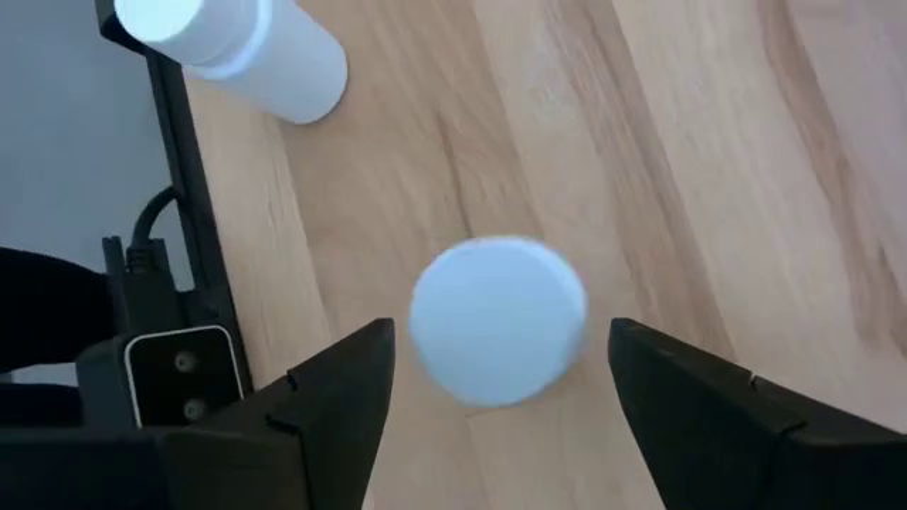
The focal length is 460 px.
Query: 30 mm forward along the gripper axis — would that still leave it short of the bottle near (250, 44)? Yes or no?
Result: Yes.
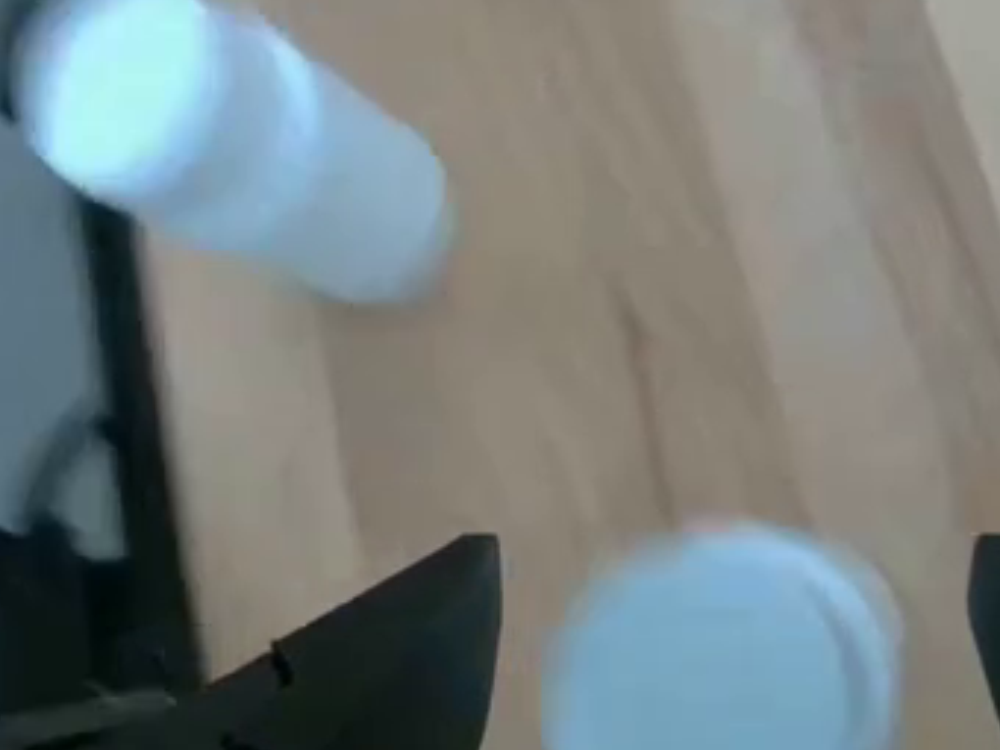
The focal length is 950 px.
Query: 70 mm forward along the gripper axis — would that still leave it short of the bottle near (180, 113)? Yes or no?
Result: No.
